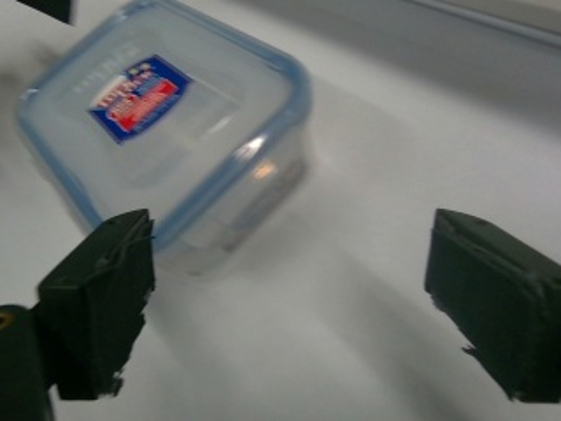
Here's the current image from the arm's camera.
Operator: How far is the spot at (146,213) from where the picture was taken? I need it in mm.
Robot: 89 mm.
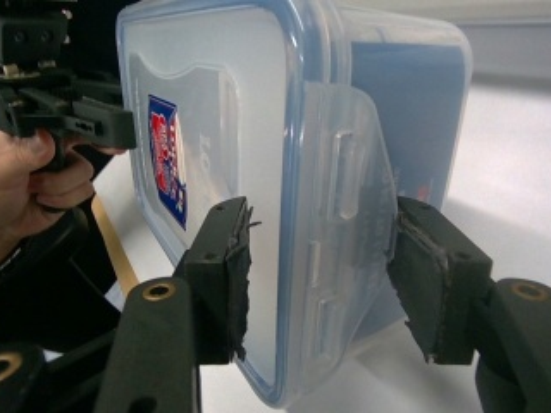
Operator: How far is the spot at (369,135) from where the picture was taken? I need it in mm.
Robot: 82 mm.
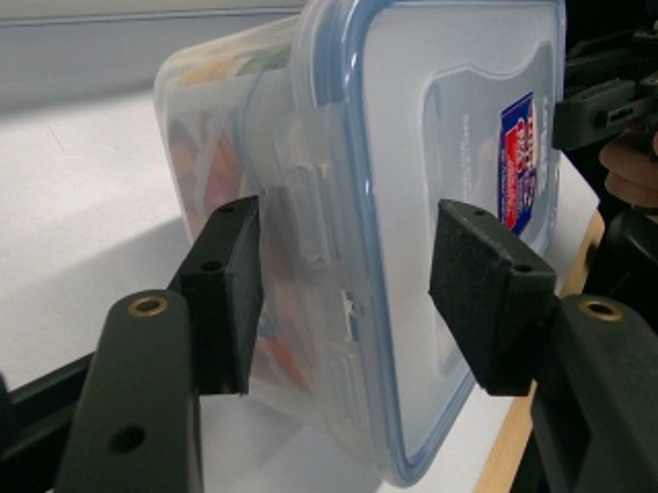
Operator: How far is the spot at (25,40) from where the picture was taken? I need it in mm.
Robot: 175 mm.
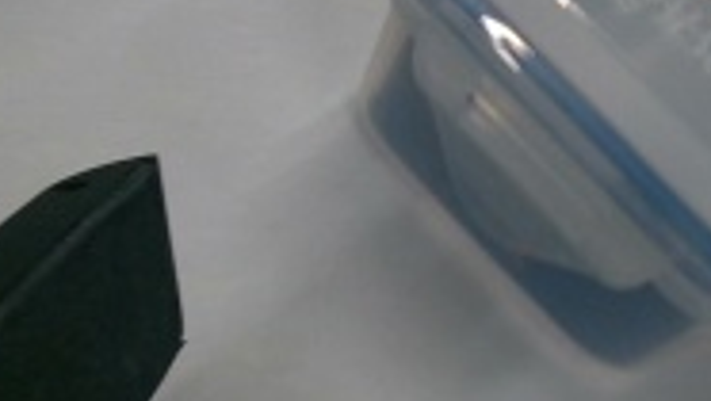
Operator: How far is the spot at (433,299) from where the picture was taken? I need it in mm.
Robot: 155 mm.
